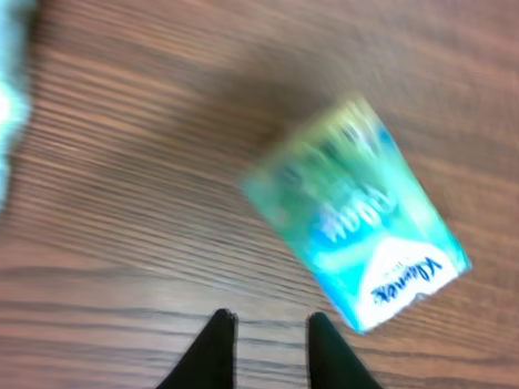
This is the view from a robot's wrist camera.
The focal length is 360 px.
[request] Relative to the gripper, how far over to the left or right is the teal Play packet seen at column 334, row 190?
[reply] right 1.7 cm
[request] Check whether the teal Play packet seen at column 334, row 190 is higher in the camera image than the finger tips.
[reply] yes
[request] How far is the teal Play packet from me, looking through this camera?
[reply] 11.3 cm
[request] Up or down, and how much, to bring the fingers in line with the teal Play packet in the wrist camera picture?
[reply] up 2.6 cm
